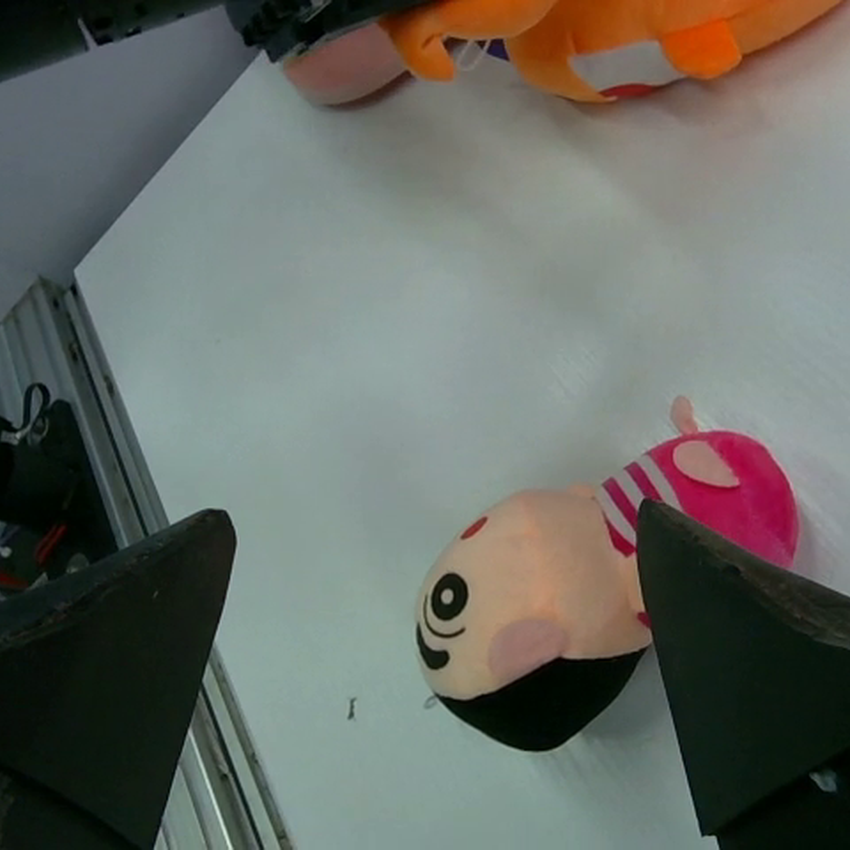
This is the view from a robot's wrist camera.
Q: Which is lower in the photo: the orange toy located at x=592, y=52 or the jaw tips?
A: the jaw tips
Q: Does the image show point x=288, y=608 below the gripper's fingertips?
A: yes
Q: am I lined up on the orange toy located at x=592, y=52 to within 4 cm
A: no
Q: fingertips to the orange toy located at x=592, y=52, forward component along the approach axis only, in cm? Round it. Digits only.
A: 32
